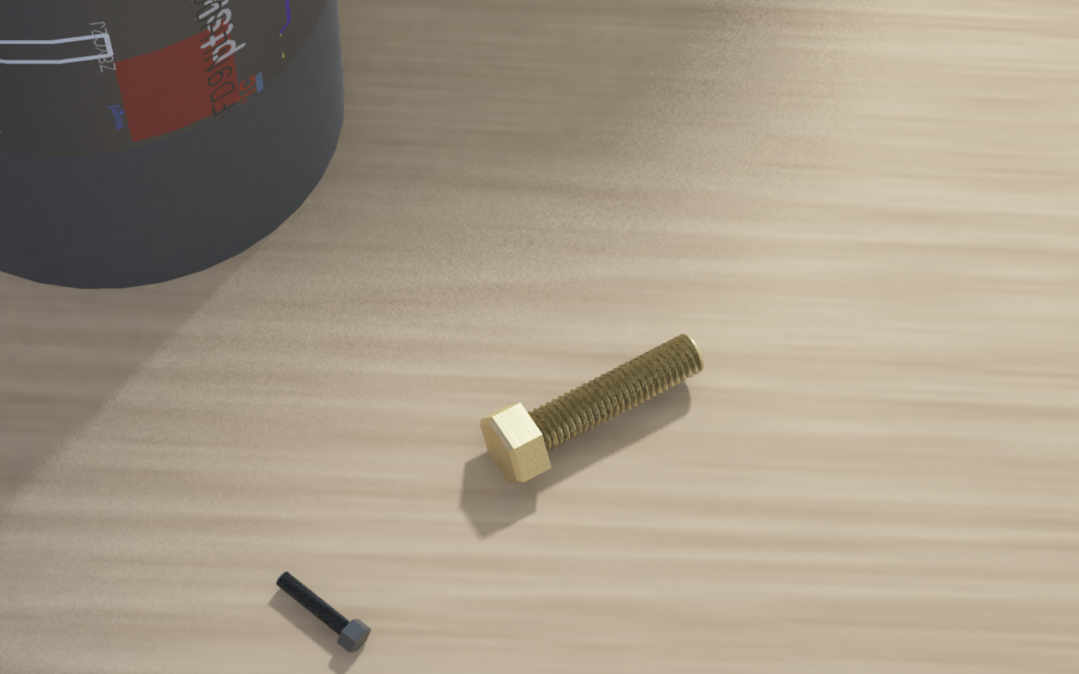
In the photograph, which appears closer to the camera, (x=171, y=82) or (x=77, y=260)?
(x=171, y=82)

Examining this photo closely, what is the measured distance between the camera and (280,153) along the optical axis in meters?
0.323

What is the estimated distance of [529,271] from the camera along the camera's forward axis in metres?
0.335

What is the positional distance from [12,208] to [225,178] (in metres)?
0.037

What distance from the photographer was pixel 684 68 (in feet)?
1.192

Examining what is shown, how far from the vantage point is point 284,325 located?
0.326 metres

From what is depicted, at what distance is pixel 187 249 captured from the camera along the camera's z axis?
0.325m

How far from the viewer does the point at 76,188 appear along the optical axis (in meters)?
0.303

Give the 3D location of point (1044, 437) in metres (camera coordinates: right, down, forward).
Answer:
(0.091, 0.018, 0.321)

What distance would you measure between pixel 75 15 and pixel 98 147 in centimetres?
3.2

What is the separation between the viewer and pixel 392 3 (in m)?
0.369

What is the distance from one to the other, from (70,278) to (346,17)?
0.083 metres

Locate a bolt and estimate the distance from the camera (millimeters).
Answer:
[326, 613], 293 millimeters

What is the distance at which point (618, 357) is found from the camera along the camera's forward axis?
0.326 m

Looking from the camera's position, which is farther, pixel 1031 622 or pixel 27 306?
pixel 27 306

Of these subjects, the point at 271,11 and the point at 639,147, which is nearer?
the point at 271,11

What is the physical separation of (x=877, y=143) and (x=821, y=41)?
28 mm

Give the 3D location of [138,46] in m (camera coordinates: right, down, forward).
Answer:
(-0.063, -0.045, 0.277)
